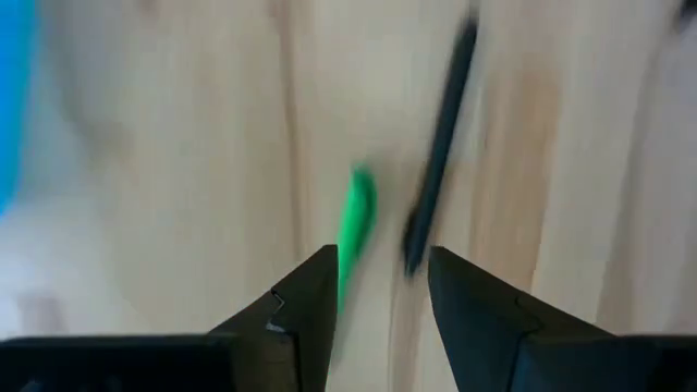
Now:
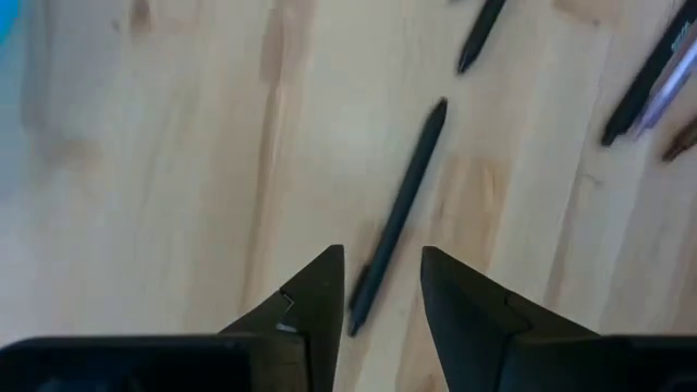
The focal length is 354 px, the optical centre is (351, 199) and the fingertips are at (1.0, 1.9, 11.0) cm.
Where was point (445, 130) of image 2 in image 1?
[479, 49]
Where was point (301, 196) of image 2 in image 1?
[332, 144]
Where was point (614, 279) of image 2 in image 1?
out of view
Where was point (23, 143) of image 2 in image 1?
[63, 135]
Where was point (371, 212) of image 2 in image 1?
[410, 149]
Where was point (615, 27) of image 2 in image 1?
out of view
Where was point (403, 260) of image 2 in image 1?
[453, 195]
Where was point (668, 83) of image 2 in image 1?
out of view
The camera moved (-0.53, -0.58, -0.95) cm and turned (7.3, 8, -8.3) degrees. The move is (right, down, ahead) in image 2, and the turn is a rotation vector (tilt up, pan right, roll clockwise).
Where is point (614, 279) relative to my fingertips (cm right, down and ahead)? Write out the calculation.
In image 1: out of view, so can't triangulate
Depth ≈ 23.1 cm
Right of the camera ≈ 17.4 cm
Down from the camera ≈ 5.3 cm
From the fingertips = (right, down, depth) - fingertips = (17.4, 5.3, 23.1) - (1.0, 1.9, 11.0) = (16.4, 3.4, 12.1) cm
Would closing now pinch that exact spot? no
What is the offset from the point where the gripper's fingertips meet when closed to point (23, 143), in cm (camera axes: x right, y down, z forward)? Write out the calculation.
In image 1: (63, 135)
Lens distortion: small
With the camera's turn undone = (63, 135) rotated by (-7.3, -8, 8.3) degrees = (-10, 126)
Disparity in x = -10 - 23 = -33 px
Pixels from centre = -10 - 351 = -361 px
Depth = (focal length · move right - pixels from centre · move ahead) / disparity = (354 · (-0.53) - (-361) · (-0.95)) / (-33) = (-187.62 - 342.95) / (-33) = -530.57 / (-33) = 16.1 cm
Right of the camera ≈ -15.1 cm
Down from the camera ≈ -2.6 cm
From the fingertips = (right, down, depth) - fingertips = (-15.1, -2.6, 16.1) - (1.0, 1.9, 11.0) = (-16.1, -4.5, 5.1) cm
Would closing now pinch that exact spot? no
